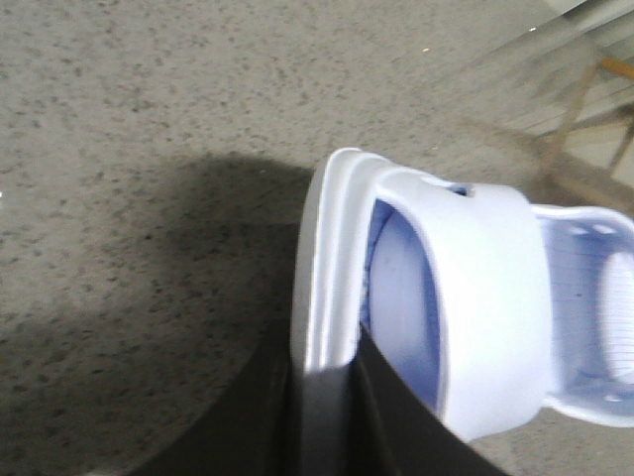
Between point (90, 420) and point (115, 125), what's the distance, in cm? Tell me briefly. Point (90, 420) and point (115, 125) are 9.1 cm apart.
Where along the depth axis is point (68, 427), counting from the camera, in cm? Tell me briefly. From where the picture was taken, point (68, 427) is about 13.1 cm away.
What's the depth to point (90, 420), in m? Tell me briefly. From where the picture was taken, point (90, 420) is about 0.135 m away.
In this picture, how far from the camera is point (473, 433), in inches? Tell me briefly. The estimated depth of point (473, 433) from the camera is 5.4 in.
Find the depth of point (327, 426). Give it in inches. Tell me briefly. The estimated depth of point (327, 426) from the camera is 3.6 in.
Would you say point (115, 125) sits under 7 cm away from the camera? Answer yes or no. No
